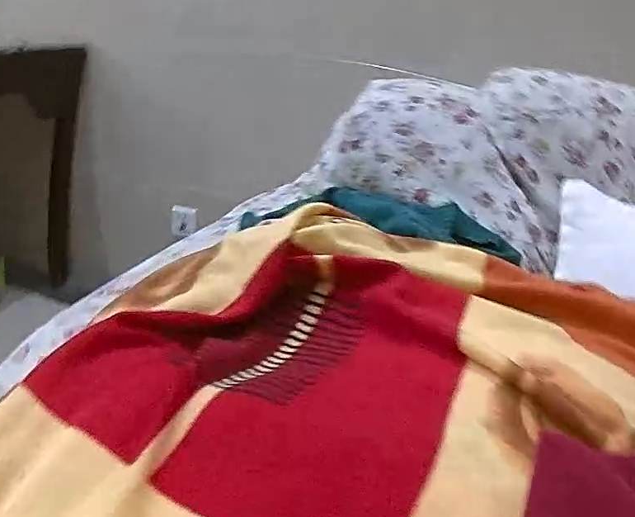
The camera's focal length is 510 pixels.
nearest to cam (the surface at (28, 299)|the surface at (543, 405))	The surface at (543, 405)
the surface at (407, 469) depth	223 mm
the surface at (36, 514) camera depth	199 mm
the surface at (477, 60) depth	995 mm
